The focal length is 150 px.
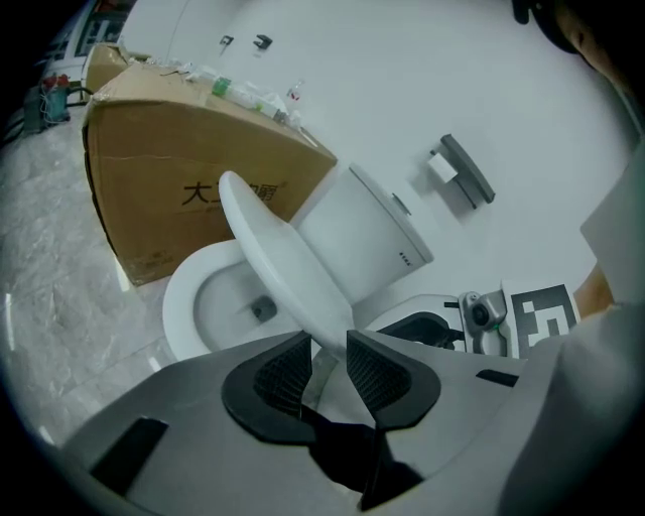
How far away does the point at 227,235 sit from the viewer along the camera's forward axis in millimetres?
575

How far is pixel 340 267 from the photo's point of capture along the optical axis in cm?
48.4

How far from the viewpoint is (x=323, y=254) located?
0.507m

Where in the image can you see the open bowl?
(216, 301)

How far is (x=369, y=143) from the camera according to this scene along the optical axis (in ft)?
1.852

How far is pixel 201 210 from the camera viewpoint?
1.255ft

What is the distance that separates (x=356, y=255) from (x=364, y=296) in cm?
13.5

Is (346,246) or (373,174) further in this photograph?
(373,174)

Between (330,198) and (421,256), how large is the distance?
0.314 meters

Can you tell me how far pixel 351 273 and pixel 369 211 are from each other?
0.196 m

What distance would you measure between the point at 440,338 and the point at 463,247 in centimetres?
62.1

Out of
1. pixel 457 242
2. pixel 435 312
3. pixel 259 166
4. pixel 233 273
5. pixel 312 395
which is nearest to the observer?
pixel 435 312

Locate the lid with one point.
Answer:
[272,252]

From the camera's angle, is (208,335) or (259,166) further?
(259,166)

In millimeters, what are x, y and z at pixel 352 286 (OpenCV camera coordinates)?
(84, 95, 476)

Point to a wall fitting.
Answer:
(465,170)

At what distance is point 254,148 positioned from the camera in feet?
1.121

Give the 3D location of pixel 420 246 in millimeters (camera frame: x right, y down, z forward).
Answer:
(246, -27, 358)

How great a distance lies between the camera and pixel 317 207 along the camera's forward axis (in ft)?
1.584

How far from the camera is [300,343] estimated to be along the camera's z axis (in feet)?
0.279
